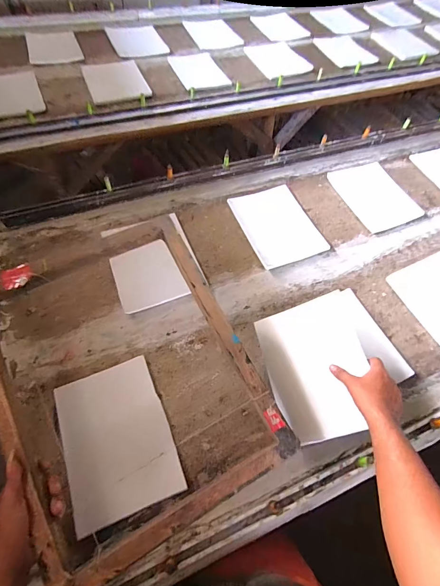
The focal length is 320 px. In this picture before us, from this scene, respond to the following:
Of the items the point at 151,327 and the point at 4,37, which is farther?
the point at 4,37

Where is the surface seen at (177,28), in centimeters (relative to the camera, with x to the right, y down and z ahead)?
(-18.8, -117.2, 140.4)

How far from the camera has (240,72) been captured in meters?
1.312

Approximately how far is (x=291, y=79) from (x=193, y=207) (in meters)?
0.722

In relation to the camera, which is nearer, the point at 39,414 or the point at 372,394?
the point at 372,394

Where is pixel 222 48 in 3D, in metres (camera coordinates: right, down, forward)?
(0.009, -1.061, 1.372)

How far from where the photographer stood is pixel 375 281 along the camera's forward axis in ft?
2.818

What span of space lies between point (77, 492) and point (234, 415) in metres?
0.315

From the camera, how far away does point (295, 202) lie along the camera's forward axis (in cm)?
95.8

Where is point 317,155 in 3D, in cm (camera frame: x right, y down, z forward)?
(32.6, -46.3, 106.2)

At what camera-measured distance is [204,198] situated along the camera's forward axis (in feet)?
3.174

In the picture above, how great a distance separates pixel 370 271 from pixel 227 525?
2.268ft

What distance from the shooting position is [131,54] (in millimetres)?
1275

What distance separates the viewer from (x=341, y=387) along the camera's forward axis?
2.023ft

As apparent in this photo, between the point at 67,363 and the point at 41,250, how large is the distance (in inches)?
13.26

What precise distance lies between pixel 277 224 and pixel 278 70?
32.23 inches

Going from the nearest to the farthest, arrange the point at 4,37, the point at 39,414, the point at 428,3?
1. the point at 39,414
2. the point at 4,37
3. the point at 428,3

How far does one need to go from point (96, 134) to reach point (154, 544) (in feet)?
3.767

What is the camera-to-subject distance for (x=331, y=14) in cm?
153.3

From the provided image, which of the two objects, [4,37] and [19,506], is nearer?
[19,506]

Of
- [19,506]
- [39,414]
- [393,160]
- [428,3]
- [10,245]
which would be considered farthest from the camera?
[428,3]

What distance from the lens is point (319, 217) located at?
3.140ft

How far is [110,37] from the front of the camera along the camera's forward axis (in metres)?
1.304
